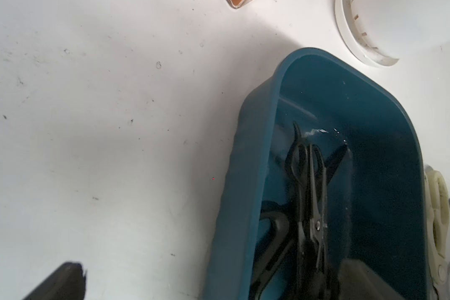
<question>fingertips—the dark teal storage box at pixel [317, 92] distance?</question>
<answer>197 mm from the fingertips.</answer>
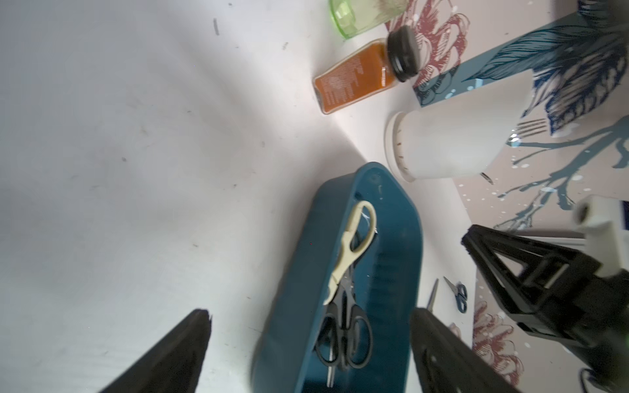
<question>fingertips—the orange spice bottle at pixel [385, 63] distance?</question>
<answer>208 mm from the fingertips.</answer>
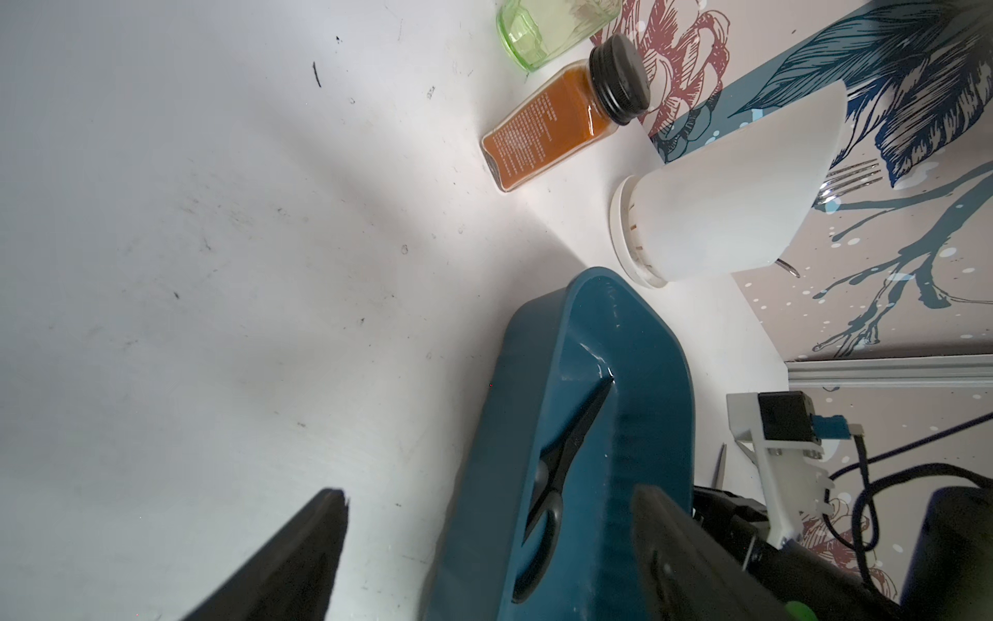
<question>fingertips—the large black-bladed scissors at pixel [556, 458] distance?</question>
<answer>164 mm from the fingertips.</answer>
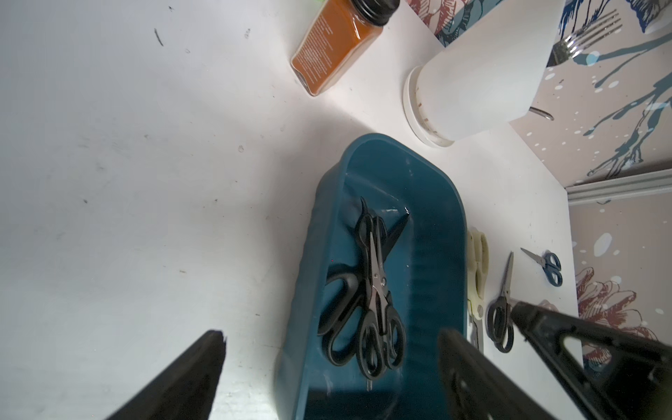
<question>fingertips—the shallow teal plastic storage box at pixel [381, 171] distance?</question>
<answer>182 mm from the fingertips.</answer>
